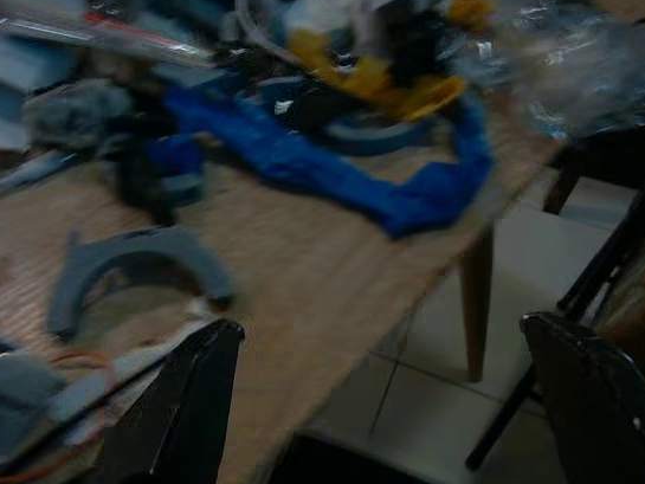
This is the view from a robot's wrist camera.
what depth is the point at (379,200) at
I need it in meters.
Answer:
0.23 m.
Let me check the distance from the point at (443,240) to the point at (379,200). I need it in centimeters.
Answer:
4 cm.
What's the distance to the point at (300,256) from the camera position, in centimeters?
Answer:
22 cm.
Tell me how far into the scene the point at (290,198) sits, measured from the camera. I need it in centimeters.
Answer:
24 cm.
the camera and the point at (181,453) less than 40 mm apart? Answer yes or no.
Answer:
No.
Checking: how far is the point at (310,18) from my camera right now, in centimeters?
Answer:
29 cm.
